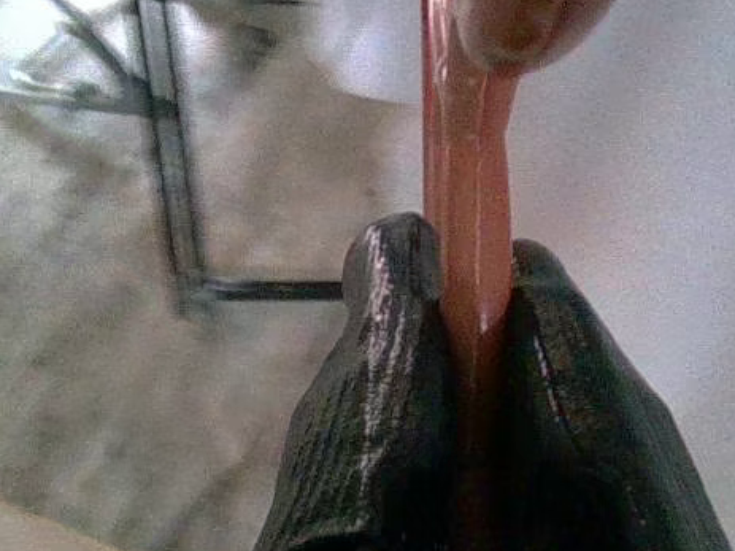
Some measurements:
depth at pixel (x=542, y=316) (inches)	3
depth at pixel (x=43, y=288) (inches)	35
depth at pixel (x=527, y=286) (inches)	3
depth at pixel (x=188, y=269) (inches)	32
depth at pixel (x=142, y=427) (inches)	31
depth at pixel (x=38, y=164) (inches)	39
